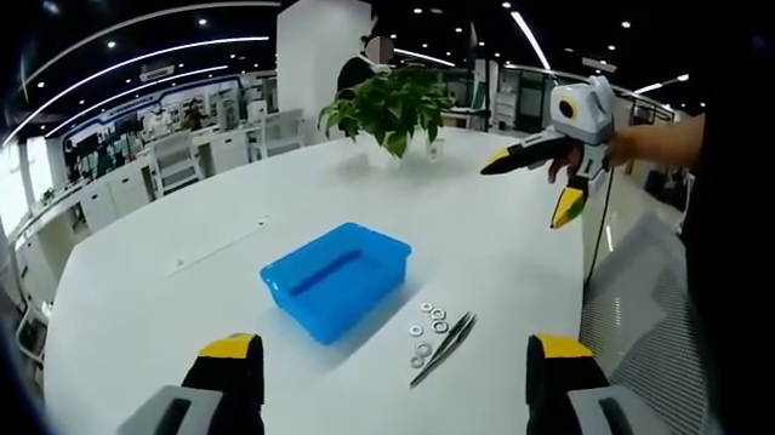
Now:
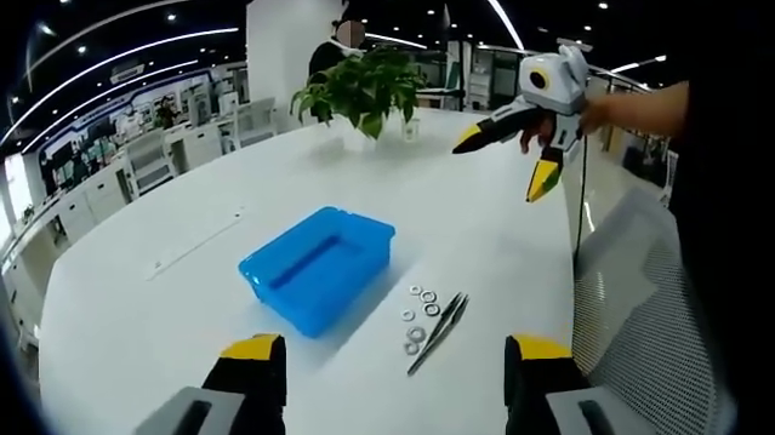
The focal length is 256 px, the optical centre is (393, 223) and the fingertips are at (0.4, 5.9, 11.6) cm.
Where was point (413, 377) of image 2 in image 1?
[416, 389]
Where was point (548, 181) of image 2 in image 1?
[573, 208]
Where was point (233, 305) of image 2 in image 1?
[251, 309]
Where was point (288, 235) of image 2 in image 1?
[310, 247]
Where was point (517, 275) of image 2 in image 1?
[528, 299]
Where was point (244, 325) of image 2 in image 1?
[256, 327]
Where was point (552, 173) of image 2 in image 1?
[577, 201]
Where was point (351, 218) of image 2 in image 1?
[371, 235]
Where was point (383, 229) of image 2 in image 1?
[401, 247]
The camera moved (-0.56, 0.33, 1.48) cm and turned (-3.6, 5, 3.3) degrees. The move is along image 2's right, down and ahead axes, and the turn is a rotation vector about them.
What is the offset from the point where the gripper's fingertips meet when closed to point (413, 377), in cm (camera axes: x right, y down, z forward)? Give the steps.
In image 1: (416, 389)
Lens distortion: too large to triangulate
Depth ≈ 20.6 cm
Right of the camera ≈ 1.9 cm
Down from the camera ≈ 14.3 cm
Offset = (right, down, depth) - fingertips = (1.9, 14.3, 20.6) - (0.4, 5.9, 11.6) = (1.5, 8.4, 9.0) cm
Between the fingers? no
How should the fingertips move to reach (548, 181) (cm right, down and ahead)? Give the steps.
In image 1: (573, 208)
Lens distortion: too large to triangulate
Depth ≈ 26.4 cm
Right of the camera ≈ 18.7 cm
Down from the camera ≈ -5.1 cm
Offset = (right, down, depth) - fingertips = (18.7, -5.1, 26.4) - (0.4, 5.9, 11.6) = (18.3, -11.0, 14.8) cm
Between the fingers? no
